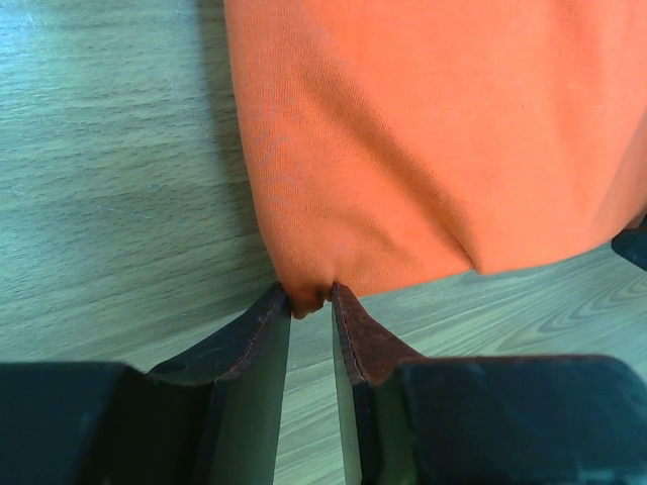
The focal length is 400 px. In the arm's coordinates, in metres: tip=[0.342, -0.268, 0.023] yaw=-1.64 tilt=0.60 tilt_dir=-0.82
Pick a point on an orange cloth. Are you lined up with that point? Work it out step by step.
Orange cloth: at (426, 140)
Going straight down, the gripper lands at: (310, 291)
Gap right in the image ~ 0.037 m
Gap up in the image ~ 0.054 m
Image right, in the arm's axes = (cos(yaw), sin(yaw)) = (cos(-1.64), sin(-1.64)) = (-0.069, -0.998)
Image up, in the arm's axes = (-sin(yaw), cos(yaw)) = (0.998, -0.069)
Move = gap right * image right + gap up * image up = 0.037 * (-0.069, -0.998) + 0.054 * (0.998, -0.069) = (0.051, -0.041) m
Goal = tip + move = (0.342, -0.268) + (0.051, -0.041) = (0.393, -0.309) m
Distance to move = sqrt(0.051**2 + (-0.041)**2) = 0.065 m
Lined up (within 0.02 m)? 0.065 >= 0.02, so no
